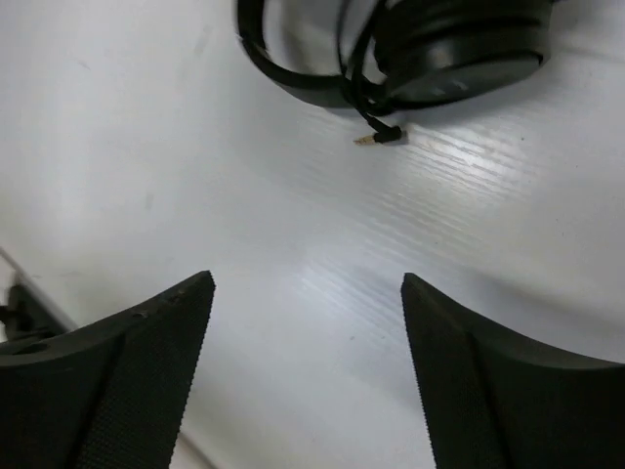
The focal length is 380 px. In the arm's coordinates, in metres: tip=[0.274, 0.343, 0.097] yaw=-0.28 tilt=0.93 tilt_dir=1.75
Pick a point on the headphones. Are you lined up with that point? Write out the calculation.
Headphones: pixel (441, 51)
Spot straight below the gripper: (384, 257)
Error right in the picture ≈ 0.046 m
Error up in the picture ≈ 0.084 m
Picture right, in the arm's axes = (cos(yaw), sin(yaw)) = (cos(-0.28), sin(-0.28)) = (0.961, -0.276)
Picture up, in the arm's axes = (-sin(yaw), cos(yaw)) = (0.276, 0.961)
Move = error right * picture right + error up * picture up = 0.046 * (0.961, -0.276) + 0.084 * (0.276, 0.961) = (0.067, 0.068) m
New position = tip + move = (0.274, 0.343) + (0.067, 0.068) = (0.341, 0.411) m
Length of the move = sqrt(0.067^2 + 0.068^2) = 0.095 m
Lined up (within 0.02 m)? 0.095 >= 0.02, so no
